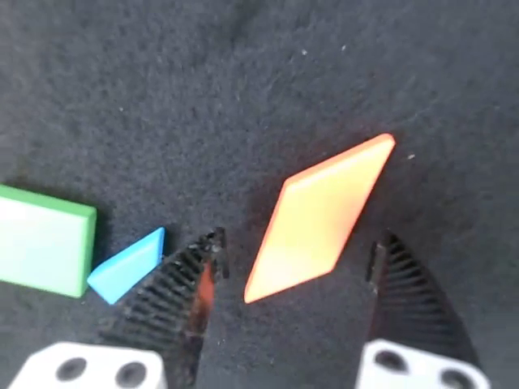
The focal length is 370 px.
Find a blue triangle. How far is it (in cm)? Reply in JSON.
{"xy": [129, 264], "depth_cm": 13.3}
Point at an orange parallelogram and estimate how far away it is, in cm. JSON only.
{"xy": [320, 215], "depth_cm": 12.6}
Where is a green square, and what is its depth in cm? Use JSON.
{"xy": [40, 240], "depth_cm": 12.8}
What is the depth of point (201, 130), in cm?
12.0
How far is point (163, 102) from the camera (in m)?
0.116
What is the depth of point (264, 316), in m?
0.153
